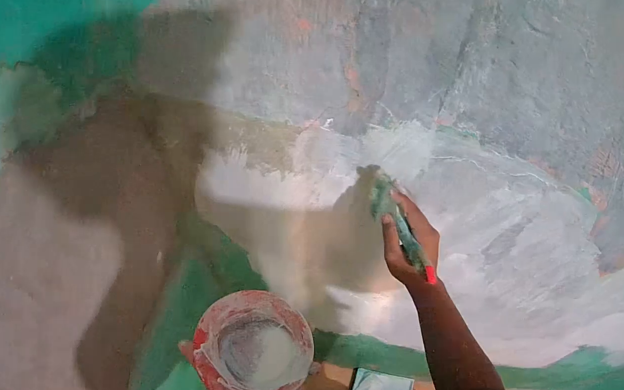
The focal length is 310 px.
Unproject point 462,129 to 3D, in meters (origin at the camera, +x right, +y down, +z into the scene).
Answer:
(0.208, -0.095, 0.382)

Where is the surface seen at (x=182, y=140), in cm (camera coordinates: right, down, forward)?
(-23.0, -10.3, 51.2)

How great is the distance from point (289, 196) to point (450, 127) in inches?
12.53

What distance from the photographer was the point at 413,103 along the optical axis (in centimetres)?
38.1

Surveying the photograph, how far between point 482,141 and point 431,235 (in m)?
0.15

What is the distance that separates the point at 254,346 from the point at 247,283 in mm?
525

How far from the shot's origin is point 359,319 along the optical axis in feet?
3.19

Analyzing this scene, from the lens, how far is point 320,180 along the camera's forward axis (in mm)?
528

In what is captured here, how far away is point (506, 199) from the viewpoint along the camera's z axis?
1.467ft

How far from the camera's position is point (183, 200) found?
0.64 m

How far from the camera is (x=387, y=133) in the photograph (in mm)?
427

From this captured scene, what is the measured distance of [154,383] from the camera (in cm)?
59.9

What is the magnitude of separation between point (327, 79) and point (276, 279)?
25.08 inches

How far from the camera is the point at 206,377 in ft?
1.00

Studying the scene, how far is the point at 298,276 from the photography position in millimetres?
820

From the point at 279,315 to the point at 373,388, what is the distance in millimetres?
1536

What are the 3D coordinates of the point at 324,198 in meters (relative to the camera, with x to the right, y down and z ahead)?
(0.023, 0.006, 0.560)
